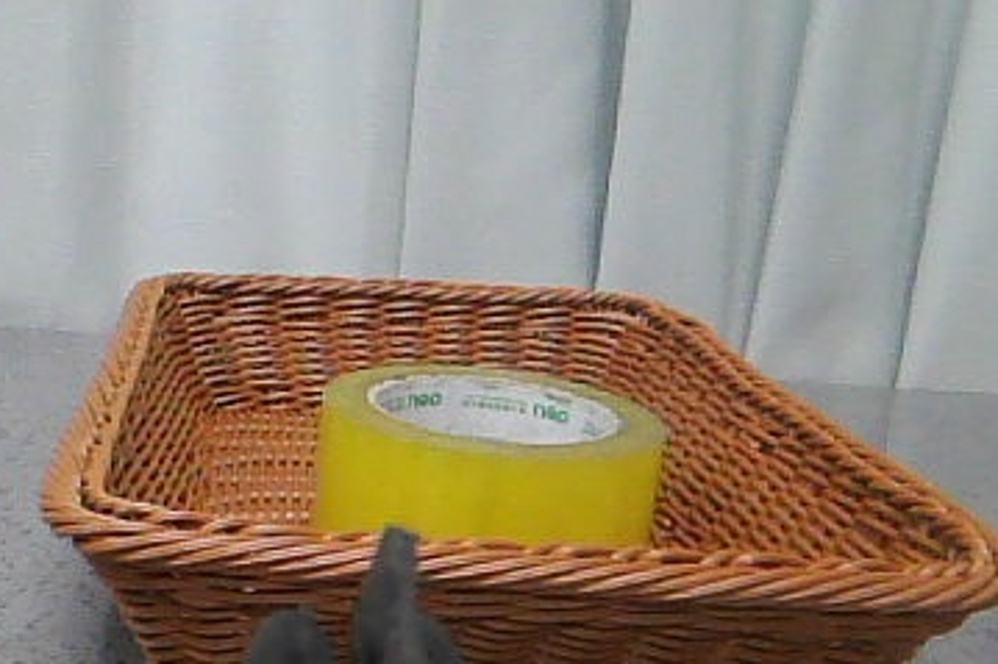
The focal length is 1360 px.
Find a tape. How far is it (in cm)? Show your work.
Location: (432, 448)
Opposite edges: (318, 443), (659, 464)
Span in pixels = √((659 - 318)² + (464 - 443)²) = 342 px
True span ≈ 10.4 cm
Depth = focal length × true span / span in pixels = 1360 × 10.4 / 342 = 41.4 cm
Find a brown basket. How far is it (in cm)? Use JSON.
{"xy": [802, 562], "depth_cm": 31.9}
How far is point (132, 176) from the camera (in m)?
0.767
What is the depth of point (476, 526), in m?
0.392
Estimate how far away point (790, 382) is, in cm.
81.6
